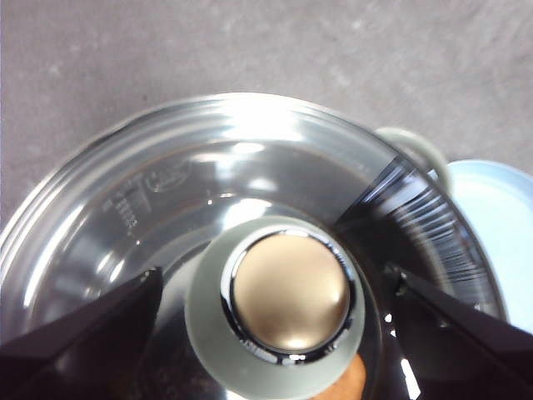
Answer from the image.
distance from fingertips to the chrome-topped knob @ (287, 292) (cm) = 0.9
